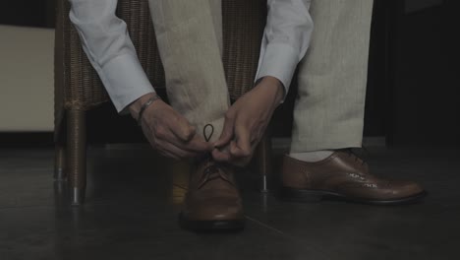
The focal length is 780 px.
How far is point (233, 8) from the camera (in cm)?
165.2
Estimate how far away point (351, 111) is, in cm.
155.5
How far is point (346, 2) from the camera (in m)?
1.544
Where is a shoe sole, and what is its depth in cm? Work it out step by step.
Position in the image: (338, 197)
Endpoints: (281, 195), (423, 197)
Apparent span = sqrt((423 - 281)**2 + (197 - 195)**2) = 142 px
Real span ~ 28.9 cm
Depth = focal length * real span / apparent span = 780 * 28.9 / 142 = 158.7 cm
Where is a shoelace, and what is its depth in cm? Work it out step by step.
Position in the image: (212, 167)
Endpoints: (206, 124), (213, 179)
Apparent span = sqrt((213 - 206)**2 + (179 - 124)**2) = 55 px
Real span ~ 10.0 cm
Depth = focal length * real span / apparent span = 780 * 10.0 / 55 = 141.8 cm
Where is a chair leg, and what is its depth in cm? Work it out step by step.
Position in the image: (77, 155)
Endpoints: (76, 110), (77, 205)
Apparent span = sqrt((77 - 76)**2 + (205 - 110)**2) = 95 px
Real span ~ 19.1 cm
Depth = focal length * real span / apparent span = 780 * 19.1 / 95 = 156.8 cm
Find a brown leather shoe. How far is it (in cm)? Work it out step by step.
Position in the image: (343, 181)
Endpoints: (282, 174), (425, 192)
Apparent span = sqrt((425 - 282)**2 + (192 - 174)**2) = 144 px
Real span ~ 29.0 cm
Depth = focal length * real span / apparent span = 780 * 29.0 / 144 = 157.1 cm
